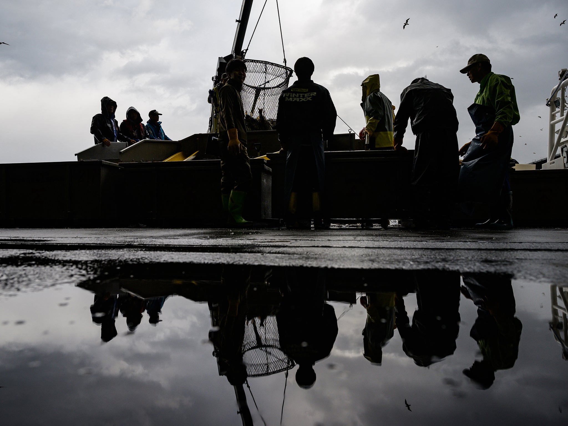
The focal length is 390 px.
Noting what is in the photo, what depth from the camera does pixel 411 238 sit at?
6.55 ft

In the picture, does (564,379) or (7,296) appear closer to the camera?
(564,379)

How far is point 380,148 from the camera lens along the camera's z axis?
5348mm

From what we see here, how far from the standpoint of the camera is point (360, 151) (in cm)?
479

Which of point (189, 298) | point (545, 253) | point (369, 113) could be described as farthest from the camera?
point (369, 113)

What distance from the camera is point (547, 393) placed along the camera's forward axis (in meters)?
0.25

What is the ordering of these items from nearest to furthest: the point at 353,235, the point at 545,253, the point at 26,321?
the point at 26,321, the point at 545,253, the point at 353,235

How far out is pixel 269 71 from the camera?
27.3 feet

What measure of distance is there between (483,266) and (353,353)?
0.70 metres

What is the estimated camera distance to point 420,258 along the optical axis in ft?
3.45

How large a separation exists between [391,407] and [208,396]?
12 cm

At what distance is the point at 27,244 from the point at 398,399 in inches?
76.8

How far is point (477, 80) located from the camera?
3838mm

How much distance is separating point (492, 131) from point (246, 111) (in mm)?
5418

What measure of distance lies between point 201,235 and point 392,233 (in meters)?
1.31

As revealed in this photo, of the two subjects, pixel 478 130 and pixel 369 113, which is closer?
pixel 478 130

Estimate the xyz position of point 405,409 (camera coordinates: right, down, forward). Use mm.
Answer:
(76, 123, 244)

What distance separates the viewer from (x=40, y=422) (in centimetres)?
23

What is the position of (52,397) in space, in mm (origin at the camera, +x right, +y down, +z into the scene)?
(-151, 120, 255)

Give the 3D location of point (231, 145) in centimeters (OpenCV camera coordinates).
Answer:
(-52, -68, 392)

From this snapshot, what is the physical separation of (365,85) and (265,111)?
3397mm

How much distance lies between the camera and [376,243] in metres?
1.63

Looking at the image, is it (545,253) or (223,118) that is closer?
(545,253)
